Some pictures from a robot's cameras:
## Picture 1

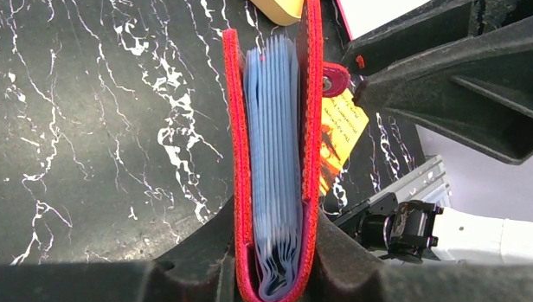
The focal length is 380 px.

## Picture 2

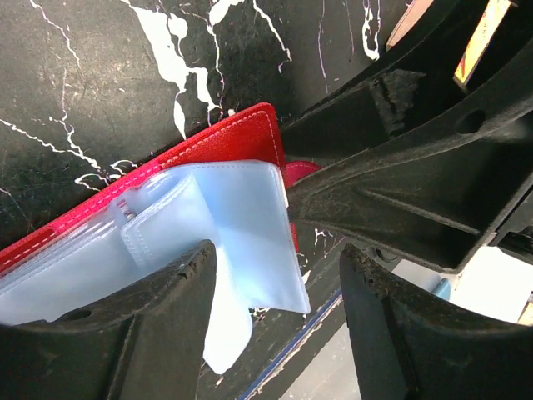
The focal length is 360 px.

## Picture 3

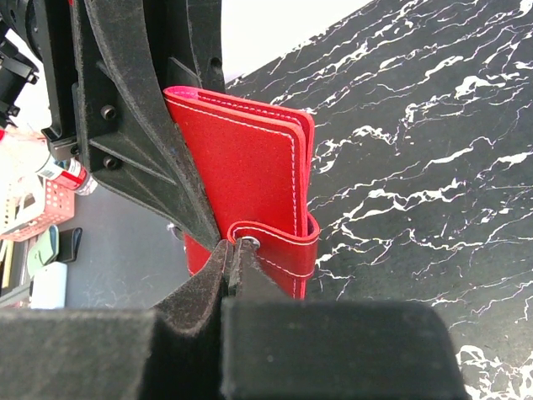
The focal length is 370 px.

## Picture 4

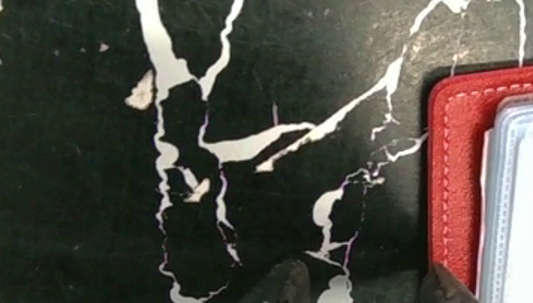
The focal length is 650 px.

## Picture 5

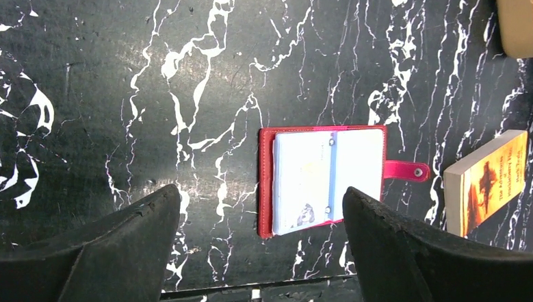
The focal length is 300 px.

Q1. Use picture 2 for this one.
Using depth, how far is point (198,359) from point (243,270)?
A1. That's roughly 59 millimetres.

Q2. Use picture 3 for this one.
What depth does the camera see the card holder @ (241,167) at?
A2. About 139 millimetres from the camera.

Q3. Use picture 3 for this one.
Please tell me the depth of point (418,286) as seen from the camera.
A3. Roughly 433 millimetres.

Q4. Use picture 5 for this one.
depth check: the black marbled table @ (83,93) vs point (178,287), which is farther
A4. Farther: point (178,287)

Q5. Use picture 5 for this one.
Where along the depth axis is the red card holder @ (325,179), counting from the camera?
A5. 296 millimetres.

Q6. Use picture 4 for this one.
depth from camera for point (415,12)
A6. Somewhere near 124 millimetres.

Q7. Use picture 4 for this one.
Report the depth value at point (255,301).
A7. I'd say 113 millimetres.

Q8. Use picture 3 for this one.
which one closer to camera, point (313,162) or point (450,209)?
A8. Point (450,209) is closest.

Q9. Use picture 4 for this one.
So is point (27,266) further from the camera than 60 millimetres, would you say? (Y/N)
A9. Y

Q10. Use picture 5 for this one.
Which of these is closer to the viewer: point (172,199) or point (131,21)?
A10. It looks like point (172,199) is nearer.

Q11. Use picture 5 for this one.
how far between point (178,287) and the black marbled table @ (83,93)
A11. Roughly 172 millimetres.

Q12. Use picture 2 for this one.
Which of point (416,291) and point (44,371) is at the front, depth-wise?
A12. Point (44,371) sits closer.

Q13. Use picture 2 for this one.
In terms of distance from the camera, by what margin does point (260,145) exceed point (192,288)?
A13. Around 59 millimetres, I think.

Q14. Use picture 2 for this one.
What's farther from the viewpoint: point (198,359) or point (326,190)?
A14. Point (326,190) is deeper.

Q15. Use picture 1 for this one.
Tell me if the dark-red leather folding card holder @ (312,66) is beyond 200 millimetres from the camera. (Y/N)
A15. N

